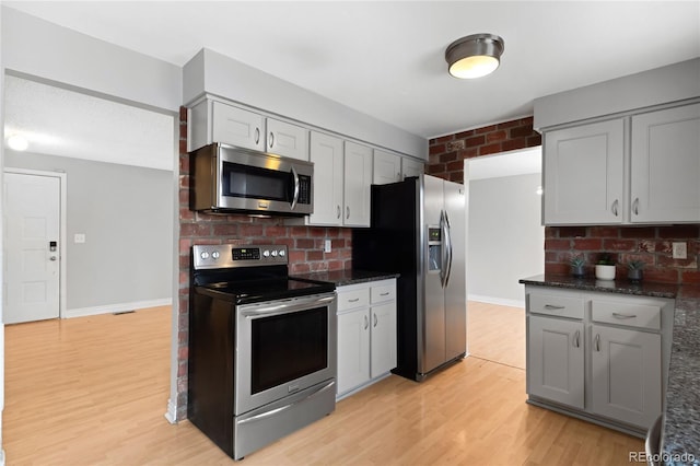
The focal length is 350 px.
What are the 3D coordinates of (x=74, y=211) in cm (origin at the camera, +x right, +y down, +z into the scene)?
(-394, -31, 509)

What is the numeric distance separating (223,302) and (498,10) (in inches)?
82.9

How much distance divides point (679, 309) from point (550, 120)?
1.70 metres

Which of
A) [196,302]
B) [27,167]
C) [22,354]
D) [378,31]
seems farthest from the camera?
[27,167]

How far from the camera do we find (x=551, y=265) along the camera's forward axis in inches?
119

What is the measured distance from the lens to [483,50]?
1979 millimetres

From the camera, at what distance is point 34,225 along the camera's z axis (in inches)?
189

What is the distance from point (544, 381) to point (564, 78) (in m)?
2.14

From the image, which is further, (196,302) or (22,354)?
(22,354)

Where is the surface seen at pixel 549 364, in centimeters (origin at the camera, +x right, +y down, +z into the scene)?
(141, 93, 250)

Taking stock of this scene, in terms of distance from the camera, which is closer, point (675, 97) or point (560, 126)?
point (675, 97)

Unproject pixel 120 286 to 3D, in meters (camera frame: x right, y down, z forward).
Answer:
(-3.56, 0.82, 5.50)

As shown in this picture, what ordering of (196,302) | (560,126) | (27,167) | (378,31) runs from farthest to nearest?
(27,167) → (560,126) → (196,302) → (378,31)

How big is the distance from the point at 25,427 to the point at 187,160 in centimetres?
196

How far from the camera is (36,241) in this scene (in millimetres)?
4812

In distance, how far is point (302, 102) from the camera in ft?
8.74

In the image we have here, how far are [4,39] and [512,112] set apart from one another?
3.42 metres

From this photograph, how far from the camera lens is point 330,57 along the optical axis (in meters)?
2.24

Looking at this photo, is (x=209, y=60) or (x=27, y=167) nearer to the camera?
(x=209, y=60)

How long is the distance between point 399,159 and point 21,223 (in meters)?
5.02

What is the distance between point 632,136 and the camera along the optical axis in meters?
2.43

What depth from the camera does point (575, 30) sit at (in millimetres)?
1916

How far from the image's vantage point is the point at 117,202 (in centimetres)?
547
